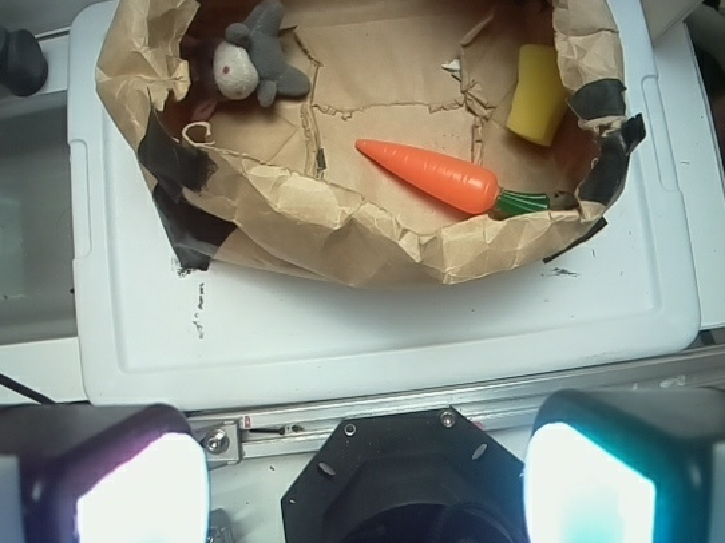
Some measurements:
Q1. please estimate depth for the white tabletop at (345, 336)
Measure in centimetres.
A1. 28.7 cm

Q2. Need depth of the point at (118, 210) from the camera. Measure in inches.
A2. 11.5 in

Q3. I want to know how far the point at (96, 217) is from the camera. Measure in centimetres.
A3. 29.1 cm

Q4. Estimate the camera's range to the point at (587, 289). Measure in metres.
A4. 0.291 m

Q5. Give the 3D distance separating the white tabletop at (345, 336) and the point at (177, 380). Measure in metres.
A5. 0.114 m

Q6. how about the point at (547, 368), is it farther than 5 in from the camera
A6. Yes

